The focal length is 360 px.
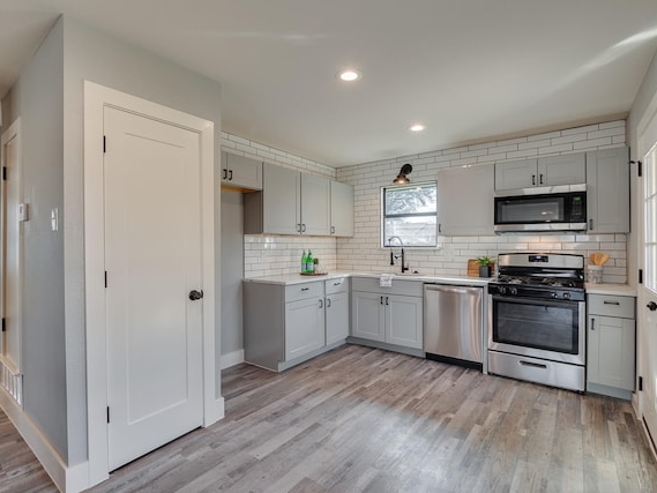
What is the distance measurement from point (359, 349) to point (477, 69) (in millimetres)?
3194

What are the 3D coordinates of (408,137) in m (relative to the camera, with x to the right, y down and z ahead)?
(0.87, -1.19, 4.00)

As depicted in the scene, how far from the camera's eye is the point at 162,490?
187 centimetres

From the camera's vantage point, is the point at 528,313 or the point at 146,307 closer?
the point at 146,307

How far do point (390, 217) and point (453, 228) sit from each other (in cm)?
107

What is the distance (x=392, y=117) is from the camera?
335cm

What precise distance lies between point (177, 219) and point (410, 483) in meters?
2.06

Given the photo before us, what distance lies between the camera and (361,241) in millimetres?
5248

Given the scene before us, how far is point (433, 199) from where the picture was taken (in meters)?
4.72

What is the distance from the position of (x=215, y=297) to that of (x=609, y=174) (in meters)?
3.55

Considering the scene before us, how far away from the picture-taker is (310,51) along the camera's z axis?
2214mm

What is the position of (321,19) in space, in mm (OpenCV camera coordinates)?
(-39, -1194, 1906)

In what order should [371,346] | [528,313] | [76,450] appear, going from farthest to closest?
1. [371,346]
2. [528,313]
3. [76,450]

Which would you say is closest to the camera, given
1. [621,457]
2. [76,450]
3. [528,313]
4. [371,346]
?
[76,450]

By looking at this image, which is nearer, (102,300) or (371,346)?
(102,300)

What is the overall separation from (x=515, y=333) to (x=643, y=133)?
6.19 ft

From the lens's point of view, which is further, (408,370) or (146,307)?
(408,370)

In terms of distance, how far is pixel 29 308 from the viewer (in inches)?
89.2

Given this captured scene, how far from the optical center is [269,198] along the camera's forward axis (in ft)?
12.7

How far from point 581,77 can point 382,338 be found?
3.08 metres

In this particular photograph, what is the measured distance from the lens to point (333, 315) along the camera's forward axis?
169 inches

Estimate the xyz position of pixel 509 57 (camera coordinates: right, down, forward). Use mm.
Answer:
(1130, -1184, 2306)

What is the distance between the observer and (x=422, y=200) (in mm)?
4814
